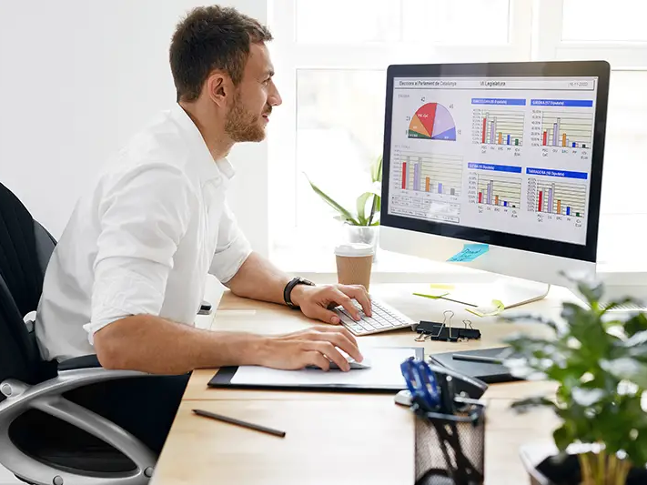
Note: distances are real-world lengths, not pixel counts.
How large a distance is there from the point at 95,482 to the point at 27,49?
1.30 metres

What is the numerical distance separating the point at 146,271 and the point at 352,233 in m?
0.83

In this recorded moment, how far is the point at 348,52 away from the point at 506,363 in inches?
71.8

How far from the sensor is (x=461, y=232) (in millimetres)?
1922

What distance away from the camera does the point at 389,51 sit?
8.36ft

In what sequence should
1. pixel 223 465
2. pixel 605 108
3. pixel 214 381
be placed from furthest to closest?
pixel 605 108 → pixel 214 381 → pixel 223 465

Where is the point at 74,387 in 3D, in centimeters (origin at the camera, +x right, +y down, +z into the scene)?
(-45, 26, 154)

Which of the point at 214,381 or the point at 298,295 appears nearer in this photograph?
the point at 214,381

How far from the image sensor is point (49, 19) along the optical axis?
2.34m

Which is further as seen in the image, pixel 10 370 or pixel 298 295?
pixel 298 295

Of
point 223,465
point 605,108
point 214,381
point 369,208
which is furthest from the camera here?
point 369,208

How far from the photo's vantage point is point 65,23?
2345mm

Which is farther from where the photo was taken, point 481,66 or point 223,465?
point 481,66

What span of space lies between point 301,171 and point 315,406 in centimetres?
142

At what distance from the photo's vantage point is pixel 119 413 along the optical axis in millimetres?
1647

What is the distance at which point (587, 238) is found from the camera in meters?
1.69

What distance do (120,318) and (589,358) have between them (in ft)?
2.95

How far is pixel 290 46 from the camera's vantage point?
2.54 metres

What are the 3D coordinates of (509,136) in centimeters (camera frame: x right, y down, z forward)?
(39, -22, 181)

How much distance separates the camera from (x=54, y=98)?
2.38m

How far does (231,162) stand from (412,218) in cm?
62

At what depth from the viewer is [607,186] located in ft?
8.62

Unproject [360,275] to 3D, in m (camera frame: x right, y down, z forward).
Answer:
(0.09, 0.08, 2.02)
